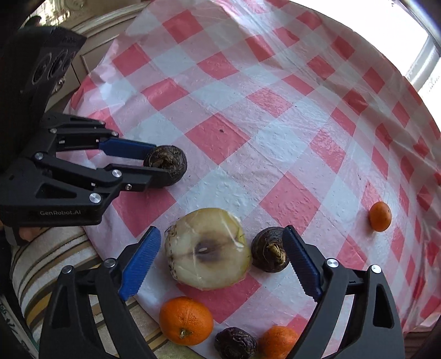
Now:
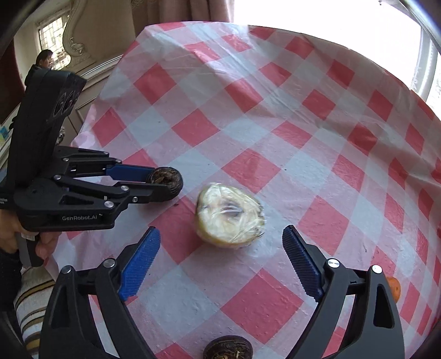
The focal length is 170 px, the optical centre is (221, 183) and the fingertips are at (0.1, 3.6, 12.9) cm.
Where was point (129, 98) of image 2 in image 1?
[157, 35]
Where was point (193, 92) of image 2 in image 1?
[217, 38]
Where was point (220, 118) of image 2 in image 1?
[239, 62]
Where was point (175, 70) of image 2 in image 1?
[203, 17]
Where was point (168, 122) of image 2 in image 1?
[193, 59]
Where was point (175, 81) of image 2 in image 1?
[203, 27]
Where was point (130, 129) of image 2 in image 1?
[155, 62]
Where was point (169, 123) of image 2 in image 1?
[193, 60]
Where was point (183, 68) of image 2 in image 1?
[211, 18]
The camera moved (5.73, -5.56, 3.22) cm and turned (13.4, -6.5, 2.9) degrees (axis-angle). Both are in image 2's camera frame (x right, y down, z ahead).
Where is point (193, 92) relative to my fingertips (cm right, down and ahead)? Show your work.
Same point in image 1: (217, 38)
Lens distortion: large, but it mostly cancels out here
With the camera's turn undone = (217, 38) rotated by (-13.4, 6.5, -2.9) degrees = (230, 96)
Parallax in x = 230 - 193 = 37 px
Pixels from centre = 230 - 221 = 9 px
Depth = (focal length * move right - pixels from centre * move ahead) / parallax = (170 * 5.73 - 9 * 3.22) / 37 = (974.1 - 28.98) / 37 = 945.12 / 37 = 25.5 cm
Right of the camera: about -4.8 cm
Down from the camera: about -15.3 cm
From the fingertips = (right, down, depth) - fingertips = (-4.8, -15.3, 25.5) - (0.1, 3.6, 12.9) = (-4.9, -18.9, 12.6) cm
Between the fingers? no
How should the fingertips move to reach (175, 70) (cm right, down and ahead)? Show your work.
Same point in image 1: (203, 17)
Lens distortion: large, but it mostly cancels out here
With the camera's turn undone = (203, 17) rotated by (-13.4, 6.5, -2.9) degrees = (218, 82)
Parallax in x = 218 - 175 = 43 px
Pixels from centre = 218 - 221 = -3 px
Depth = (focal length * move right - pixels from centre * move ahead) / parallax = (170 * 5.73 - (-3) * 3.22) / 43 = (974.1 - (-9.66)) / 43 = 983.76 / 43 = 22.9 cm
Right of the camera: about -7.7 cm
Down from the camera: about -18.8 cm
From the fingertips = (right, down, depth) - fingertips = (-7.7, -18.8, 22.9) - (0.1, 3.6, 12.9) = (-7.8, -22.4, 10.0) cm
Between the fingers? no
